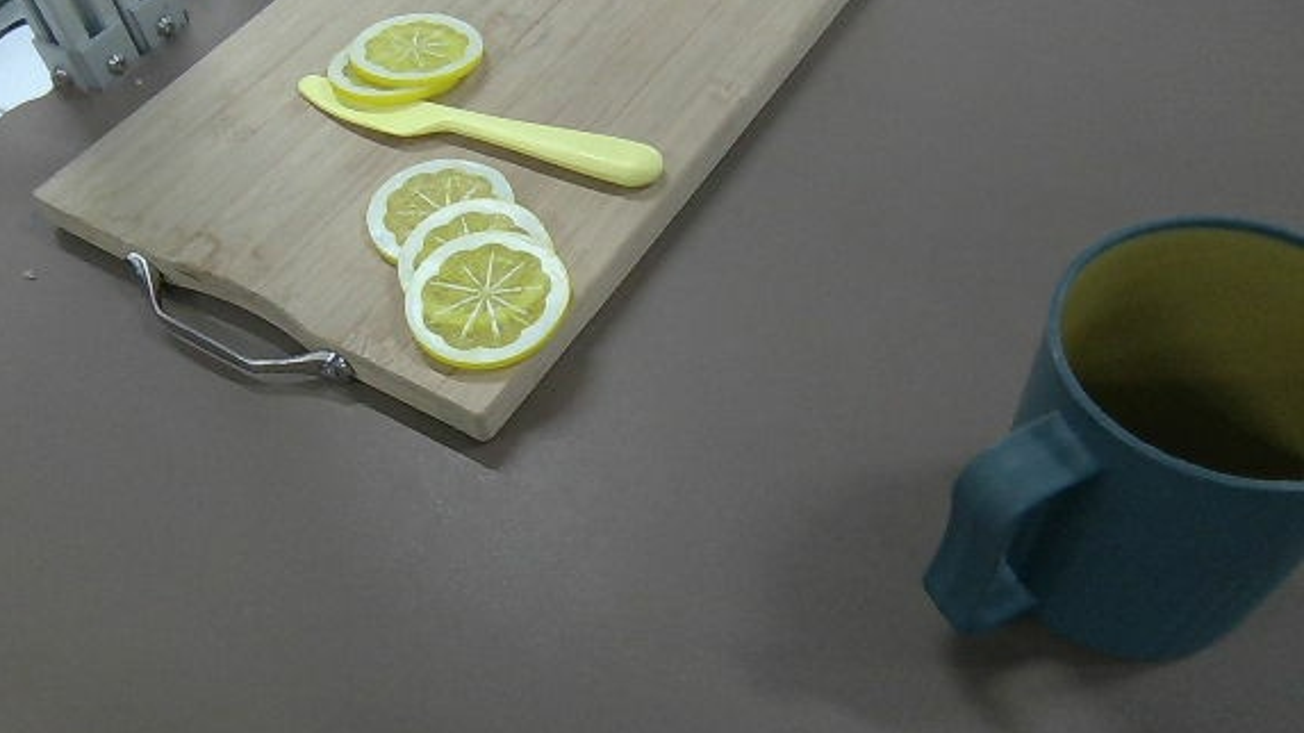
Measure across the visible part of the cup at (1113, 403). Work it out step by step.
Actual span ≈ 11.4 cm
Edge pixels: (1113, 237), (1113, 654)
Span in pixels = 654 − 237 = 417 px
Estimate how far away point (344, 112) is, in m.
0.445
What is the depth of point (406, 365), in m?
0.367
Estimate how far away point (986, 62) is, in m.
0.452
